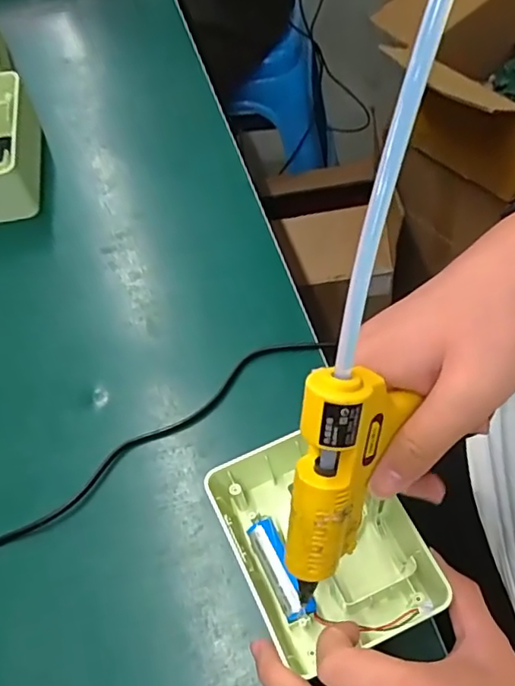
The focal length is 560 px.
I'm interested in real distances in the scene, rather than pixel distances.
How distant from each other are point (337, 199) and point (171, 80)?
0.526 metres

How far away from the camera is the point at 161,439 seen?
42.0cm

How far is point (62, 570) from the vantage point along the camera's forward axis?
0.363 metres

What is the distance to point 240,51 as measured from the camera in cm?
116.9

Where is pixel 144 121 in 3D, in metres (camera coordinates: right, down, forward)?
(-0.109, -0.206, 0.668)

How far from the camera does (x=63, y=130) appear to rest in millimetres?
667

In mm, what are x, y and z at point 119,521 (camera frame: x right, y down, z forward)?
(-95, 133, 381)

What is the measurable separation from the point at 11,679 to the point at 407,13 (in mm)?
1102

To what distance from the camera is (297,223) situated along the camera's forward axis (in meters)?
1.141

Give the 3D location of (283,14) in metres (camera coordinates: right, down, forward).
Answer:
(0.063, -0.544, 1.182)

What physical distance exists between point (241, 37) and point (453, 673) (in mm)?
1127

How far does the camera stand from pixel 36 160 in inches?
25.02

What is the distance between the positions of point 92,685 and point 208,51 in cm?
106.5

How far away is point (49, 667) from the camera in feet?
1.066

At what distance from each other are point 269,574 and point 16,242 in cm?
40.7

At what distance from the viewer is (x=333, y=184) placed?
3.929 feet

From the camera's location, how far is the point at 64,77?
0.724 m

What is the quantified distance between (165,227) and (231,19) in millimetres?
690
